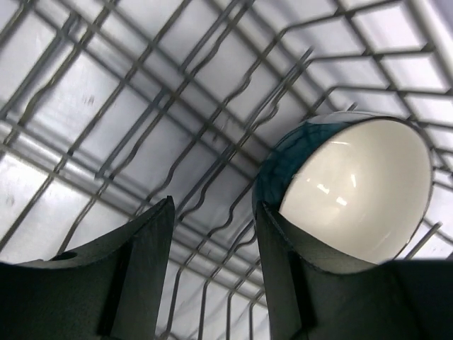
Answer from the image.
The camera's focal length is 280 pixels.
Query: Which side of the photo is the dish rack at x=137, y=102 on, left or right?
Result: left
Query: Would a gripper nudging the dish rack at x=137, y=102 straight to the image's vertical midline push it right or left?
Result: right
Query: If air were blown at the cream-inside dark-rimmed bowl at x=350, y=182 from the photo's middle outward, which way would the cream-inside dark-rimmed bowl at x=350, y=182 be pushed, left or right?
Result: right
Query: Would panning the wrist camera slightly right bring the cream-inside dark-rimmed bowl at x=350, y=182 nearer the image centre?
Result: yes
